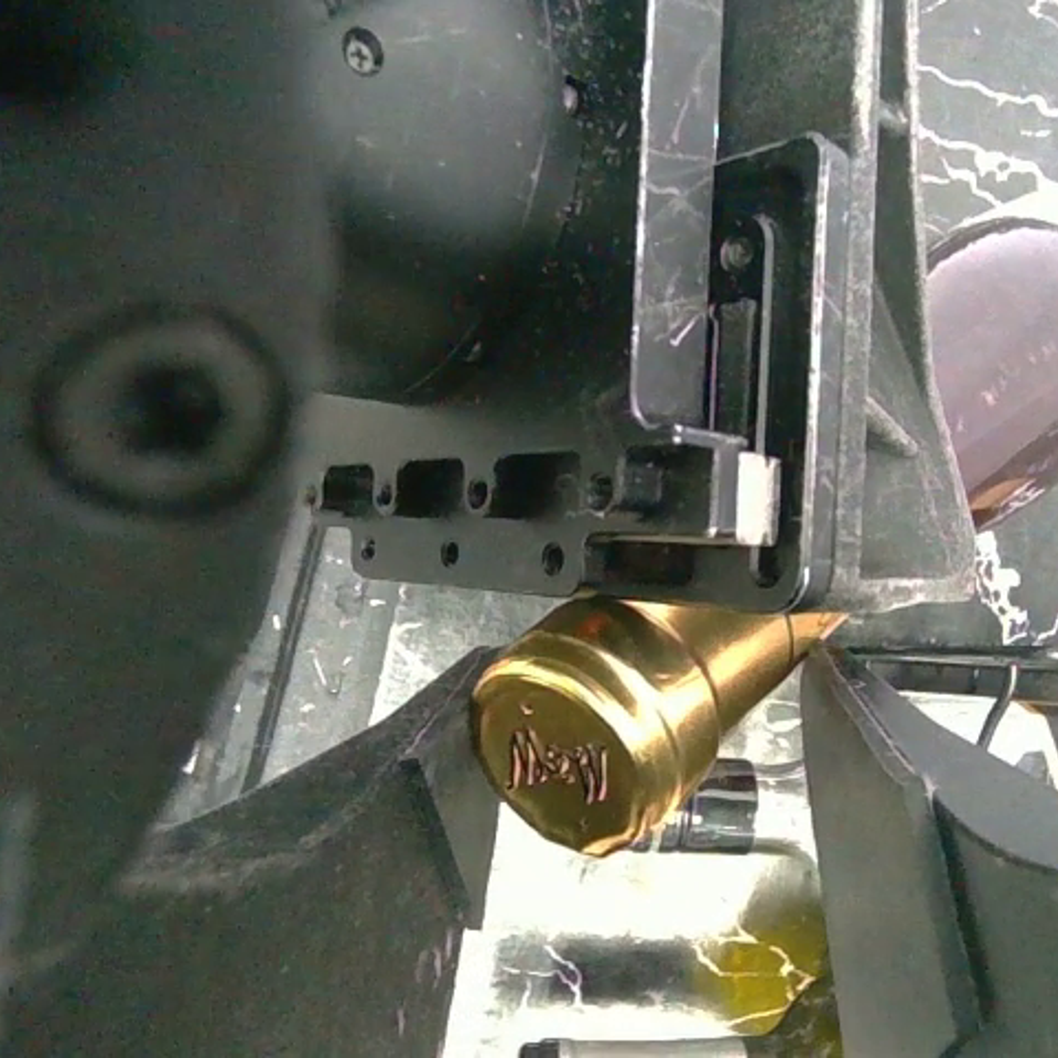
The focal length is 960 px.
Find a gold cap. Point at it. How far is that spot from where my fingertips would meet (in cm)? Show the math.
Where the fingertips would meet: at (657, 661), depth ≈ 14.9 cm
Gold cap: at (611, 699), depth ≈ 10.6 cm
Forward = object depth − fingertip depth = 10.6 − 14.9 = -4.3 cm
Right of the fingertips ≈ -0.5 cm
Down from the fingertips ≈ -0.1 cm
Straight-line distance = √(forward² + right² + down²) = √((-4.3)² + (-0.5)² + (-0.1)²) = 4.3 cm
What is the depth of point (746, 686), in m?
0.123
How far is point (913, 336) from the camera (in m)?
0.135
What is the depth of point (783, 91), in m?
0.105
